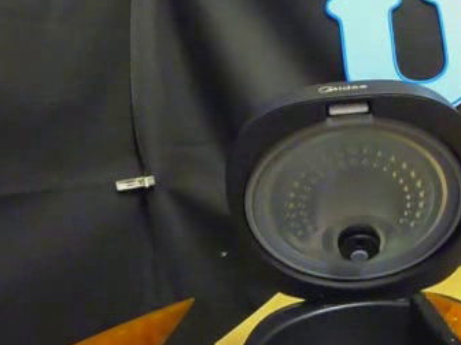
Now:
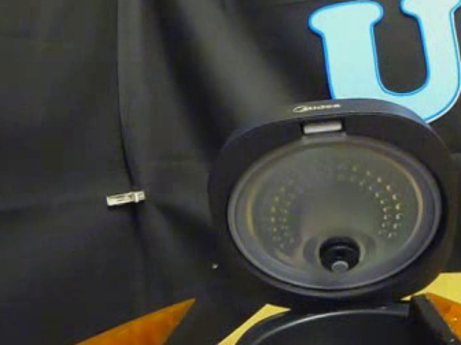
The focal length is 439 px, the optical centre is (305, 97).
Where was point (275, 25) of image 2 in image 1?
[291, 9]
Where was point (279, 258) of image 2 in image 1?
[295, 245]
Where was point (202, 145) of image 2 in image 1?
[215, 129]
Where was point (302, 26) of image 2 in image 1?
[319, 11]
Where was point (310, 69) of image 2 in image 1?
[327, 54]
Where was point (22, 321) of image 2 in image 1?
[27, 307]
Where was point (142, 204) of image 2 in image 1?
[152, 189]
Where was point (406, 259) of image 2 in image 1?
[428, 249]
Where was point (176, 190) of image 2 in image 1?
[187, 176]
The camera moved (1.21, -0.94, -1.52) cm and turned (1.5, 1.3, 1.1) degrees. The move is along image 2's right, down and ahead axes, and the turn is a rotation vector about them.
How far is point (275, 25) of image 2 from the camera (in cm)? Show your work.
In image 1: (291, 9)
Lens distortion: too large to triangulate
Depth by eye: about 99.2 cm
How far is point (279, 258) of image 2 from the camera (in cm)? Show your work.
In image 1: (295, 245)
Lens distortion: too large to triangulate
Depth by eye: about 43.7 cm
